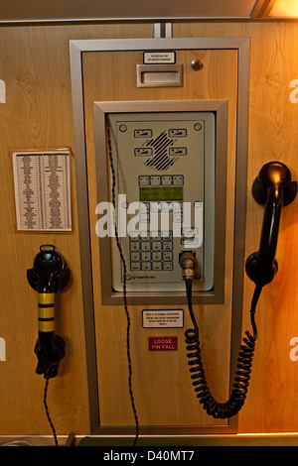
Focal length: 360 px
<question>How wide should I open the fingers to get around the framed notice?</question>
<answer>94 millimetres</answer>
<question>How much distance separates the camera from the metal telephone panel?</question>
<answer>618 millimetres</answer>
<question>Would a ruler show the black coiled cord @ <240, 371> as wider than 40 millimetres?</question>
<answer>yes</answer>
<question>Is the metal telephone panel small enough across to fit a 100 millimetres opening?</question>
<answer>no</answer>
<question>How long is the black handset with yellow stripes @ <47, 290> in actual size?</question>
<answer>226 millimetres</answer>
